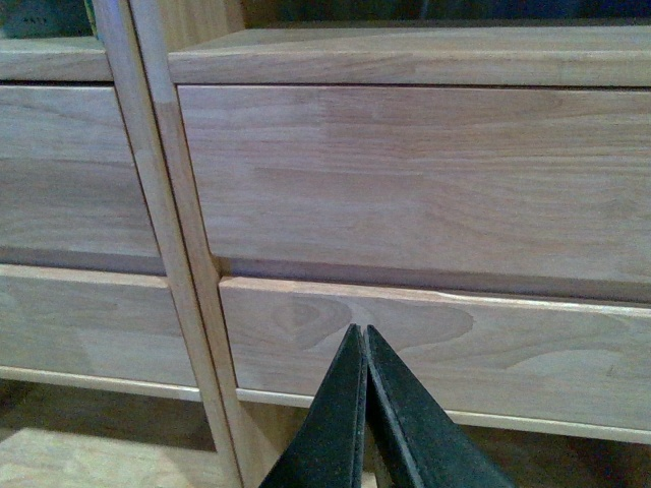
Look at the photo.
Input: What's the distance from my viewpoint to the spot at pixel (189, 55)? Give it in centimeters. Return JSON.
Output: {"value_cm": 26.4}
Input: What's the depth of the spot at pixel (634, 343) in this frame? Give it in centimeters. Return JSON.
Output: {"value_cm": 34.1}
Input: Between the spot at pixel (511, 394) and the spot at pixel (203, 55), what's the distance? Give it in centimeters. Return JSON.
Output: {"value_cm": 39.5}
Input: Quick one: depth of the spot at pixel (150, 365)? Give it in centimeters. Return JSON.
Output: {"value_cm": 44.3}
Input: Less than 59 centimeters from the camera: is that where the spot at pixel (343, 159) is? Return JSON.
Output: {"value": true}
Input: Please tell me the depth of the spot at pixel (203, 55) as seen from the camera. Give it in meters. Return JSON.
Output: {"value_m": 0.263}
